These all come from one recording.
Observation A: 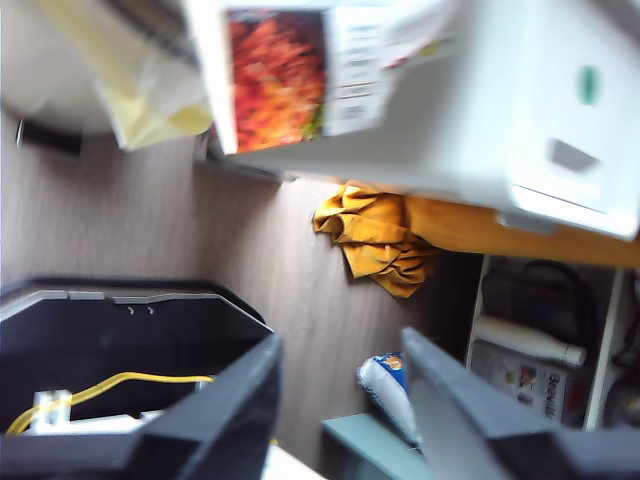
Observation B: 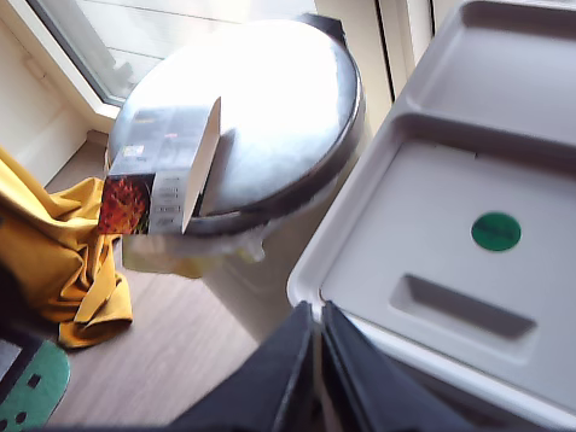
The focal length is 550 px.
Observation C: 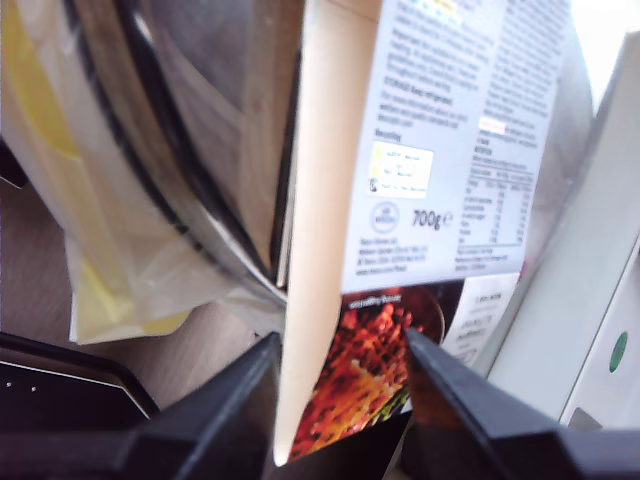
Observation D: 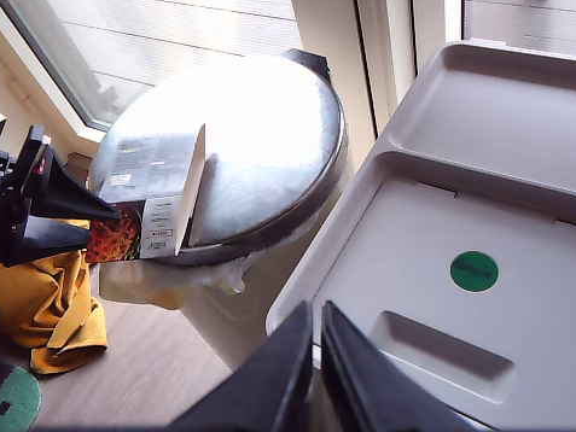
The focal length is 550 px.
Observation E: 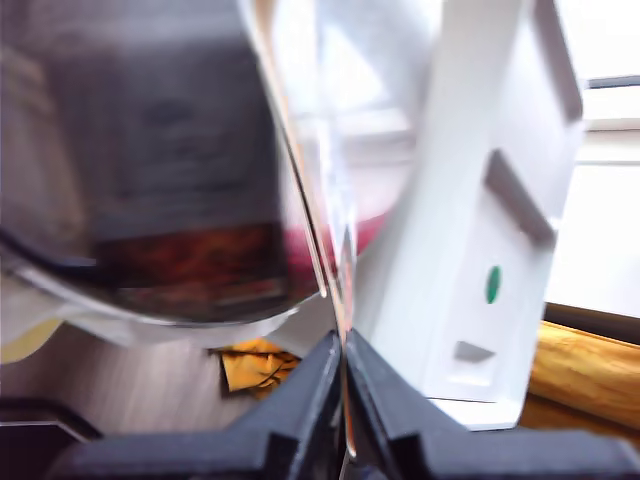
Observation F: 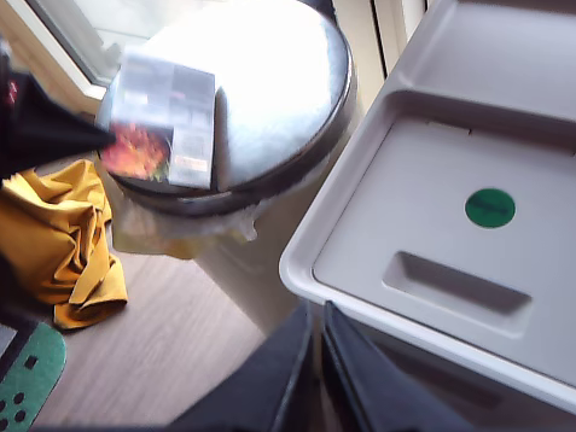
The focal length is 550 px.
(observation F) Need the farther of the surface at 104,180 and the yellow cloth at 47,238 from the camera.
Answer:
The yellow cloth at 47,238.
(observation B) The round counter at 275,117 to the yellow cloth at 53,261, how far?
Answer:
73.3 centimetres.
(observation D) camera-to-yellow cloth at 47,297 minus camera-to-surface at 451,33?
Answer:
45.0 centimetres.
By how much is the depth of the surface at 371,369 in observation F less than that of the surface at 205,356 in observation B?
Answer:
103.5 centimetres.
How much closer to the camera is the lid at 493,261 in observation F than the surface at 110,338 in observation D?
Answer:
82.6 centimetres.
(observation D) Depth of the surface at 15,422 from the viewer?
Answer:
112.1 centimetres.
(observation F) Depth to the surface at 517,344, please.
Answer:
35.8 centimetres.
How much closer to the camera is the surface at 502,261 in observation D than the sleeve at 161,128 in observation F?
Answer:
11.1 centimetres.
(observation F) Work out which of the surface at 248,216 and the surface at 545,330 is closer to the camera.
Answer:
The surface at 545,330.
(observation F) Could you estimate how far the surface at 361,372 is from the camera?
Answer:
9.5 centimetres.
